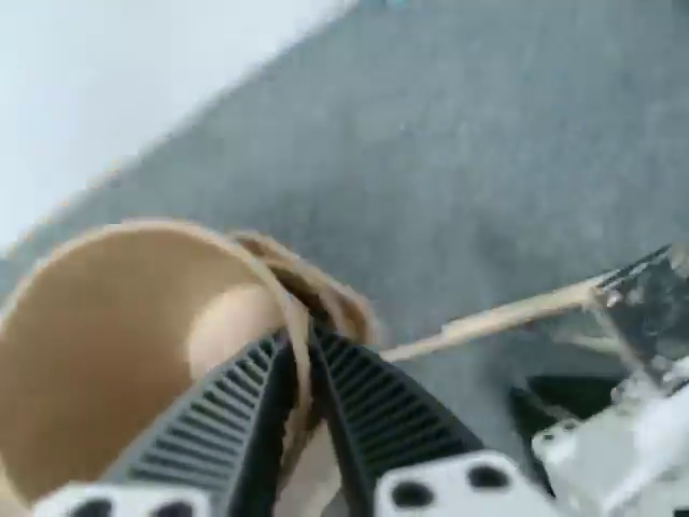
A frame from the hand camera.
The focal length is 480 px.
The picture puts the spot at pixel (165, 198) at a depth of 14.1 in.
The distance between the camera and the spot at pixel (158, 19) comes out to 13.7 in.
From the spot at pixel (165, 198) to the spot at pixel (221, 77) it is 4.8 in.
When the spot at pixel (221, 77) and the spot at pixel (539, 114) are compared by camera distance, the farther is the spot at pixel (221, 77).
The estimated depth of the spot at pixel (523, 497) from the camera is 2.8 in.
